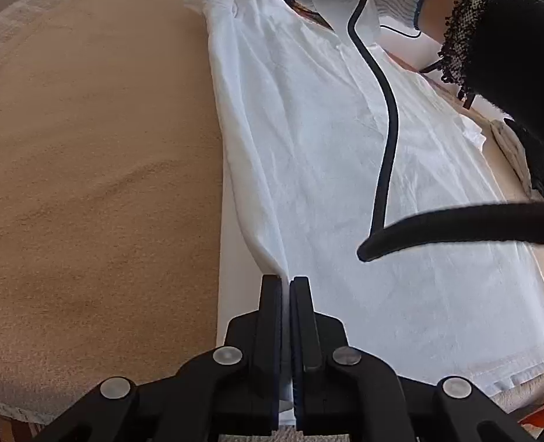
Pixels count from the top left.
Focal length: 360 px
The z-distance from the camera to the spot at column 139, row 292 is 15.1 cm.
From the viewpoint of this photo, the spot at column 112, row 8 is 29.3 cm away.
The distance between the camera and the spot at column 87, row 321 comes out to 13.2 cm.
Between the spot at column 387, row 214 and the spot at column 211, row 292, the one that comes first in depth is the spot at column 211, row 292.
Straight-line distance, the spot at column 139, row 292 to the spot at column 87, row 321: 2.8 cm.
